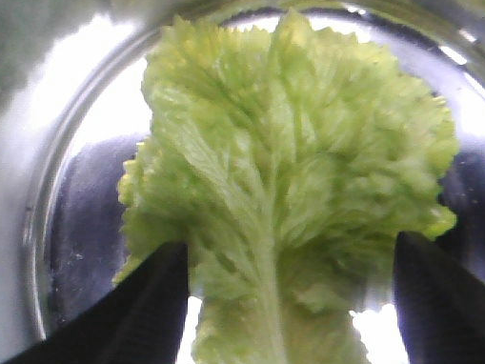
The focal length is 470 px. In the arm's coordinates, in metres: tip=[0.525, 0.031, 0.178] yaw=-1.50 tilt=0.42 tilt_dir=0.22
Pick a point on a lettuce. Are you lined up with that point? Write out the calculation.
Lettuce: at (293, 150)
Where the gripper would land: (288, 261)
Offset right in the image ≈ 0.001 m
Offset up in the image ≈ 0.030 m
Image right, in the arm's axes = (cos(yaw), sin(yaw)) = (cos(-1.50), sin(-1.50)) = (0.071, -0.997)
Image up, in the arm's axes = (-sin(yaw), cos(yaw)) = (0.997, 0.071)
Move = offset right × image right + offset up × image up = 0.001 × (0.071, -0.997) + 0.030 × (0.997, 0.071) = (0.030, 0.001) m
Goal = tip + move = (0.525, 0.031) + (0.030, 0.001) = (0.555, 0.032) m
Distance to move = √(0.030² + 0.001²) = 0.030 m
Lined up (within 0.02 m)? 0.030 ≥ 0.02, so no
